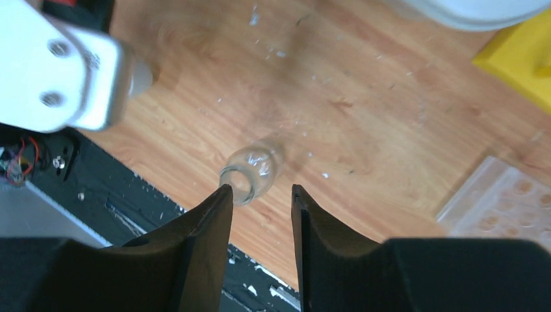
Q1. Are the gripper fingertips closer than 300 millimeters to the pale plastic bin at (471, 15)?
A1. yes

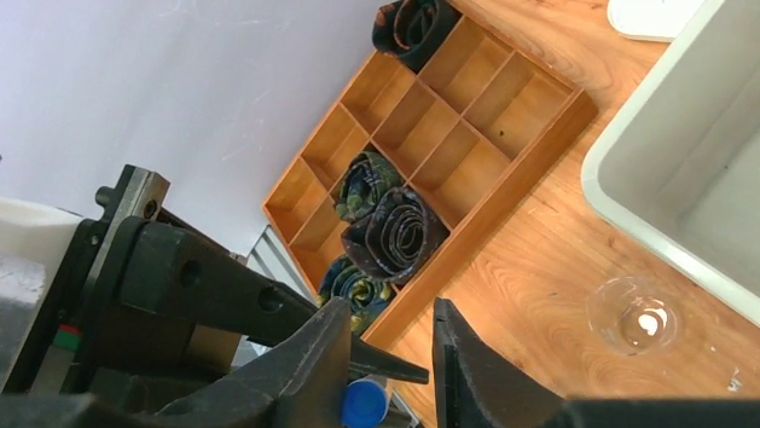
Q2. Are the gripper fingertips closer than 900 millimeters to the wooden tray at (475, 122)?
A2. yes

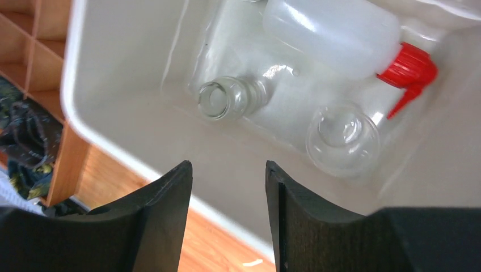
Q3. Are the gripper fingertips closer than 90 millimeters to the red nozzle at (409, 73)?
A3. no

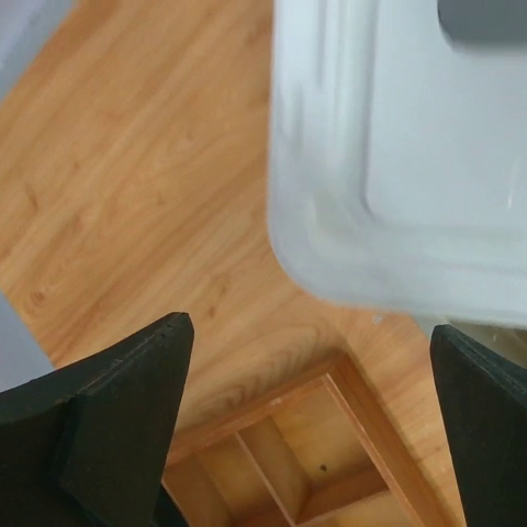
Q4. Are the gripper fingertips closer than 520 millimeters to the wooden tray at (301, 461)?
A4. yes

